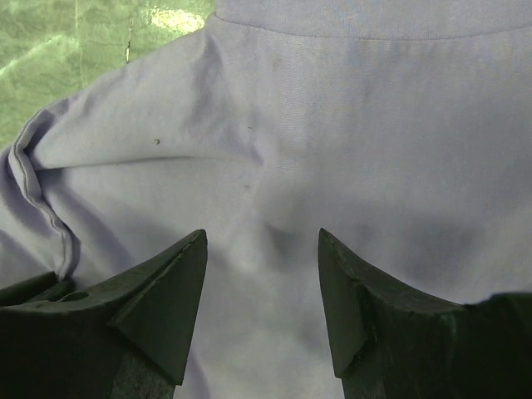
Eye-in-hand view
Operator: Determine whether the cloth seen at (368, 120) is positioned to the right of the gripper in the frame. (Y/N)
Robot: Y
